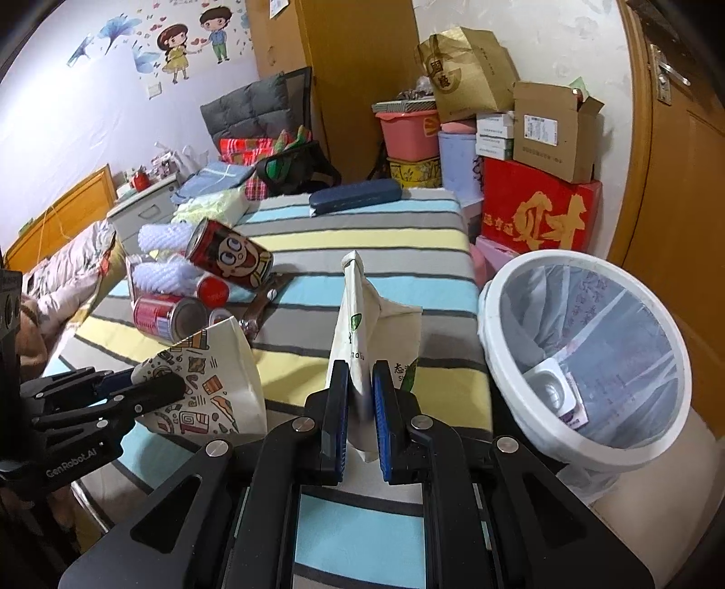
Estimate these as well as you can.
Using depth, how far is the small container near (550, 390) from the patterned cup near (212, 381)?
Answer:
About 0.291 m
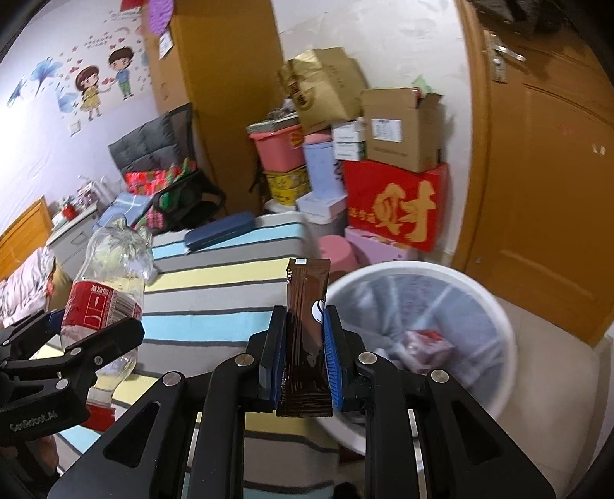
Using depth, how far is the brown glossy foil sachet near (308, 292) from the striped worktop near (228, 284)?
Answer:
About 0.236 m
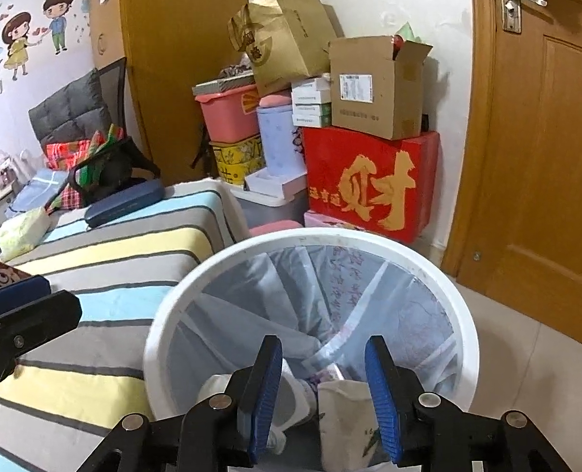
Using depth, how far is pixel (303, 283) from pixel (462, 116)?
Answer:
About 0.684 m
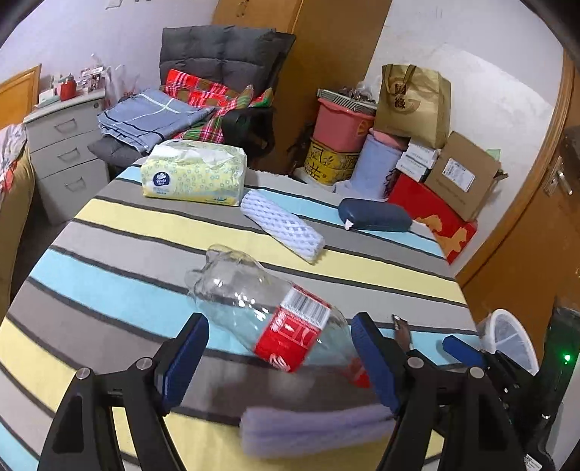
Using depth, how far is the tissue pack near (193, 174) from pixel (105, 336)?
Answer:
About 0.200 m
